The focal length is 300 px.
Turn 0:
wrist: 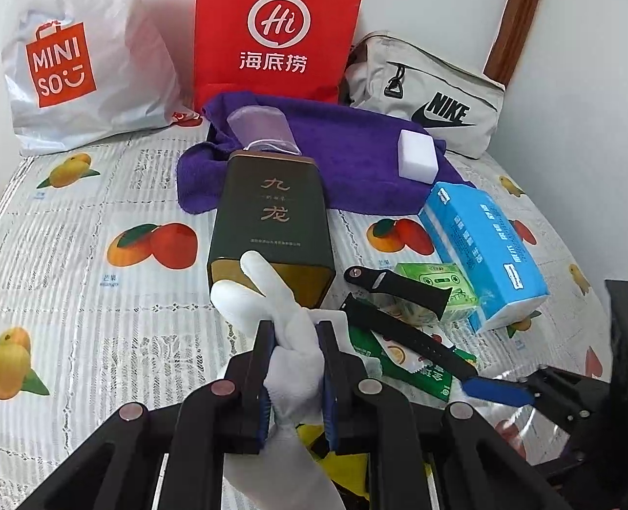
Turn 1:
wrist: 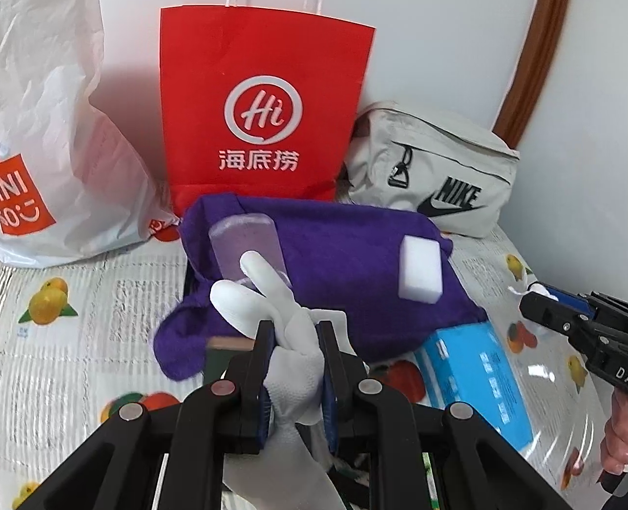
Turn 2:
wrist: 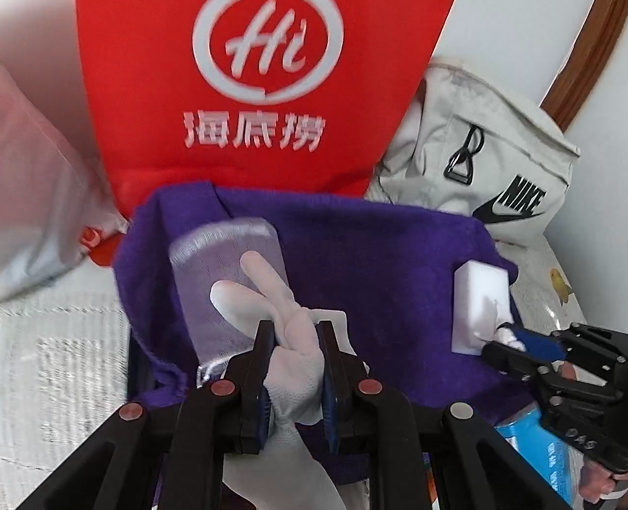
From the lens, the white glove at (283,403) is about 3 inches away.
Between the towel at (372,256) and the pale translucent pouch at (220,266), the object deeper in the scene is the towel.
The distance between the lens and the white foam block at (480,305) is 9 inches.
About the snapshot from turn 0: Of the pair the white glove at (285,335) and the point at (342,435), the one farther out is the white glove at (285,335).
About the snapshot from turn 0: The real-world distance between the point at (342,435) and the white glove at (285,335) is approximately 2 inches.
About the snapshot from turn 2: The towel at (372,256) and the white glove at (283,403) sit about 8 inches from each other.
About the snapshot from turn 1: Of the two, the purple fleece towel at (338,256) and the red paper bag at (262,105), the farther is the purple fleece towel.
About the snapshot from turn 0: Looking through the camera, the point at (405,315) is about 9 inches away.
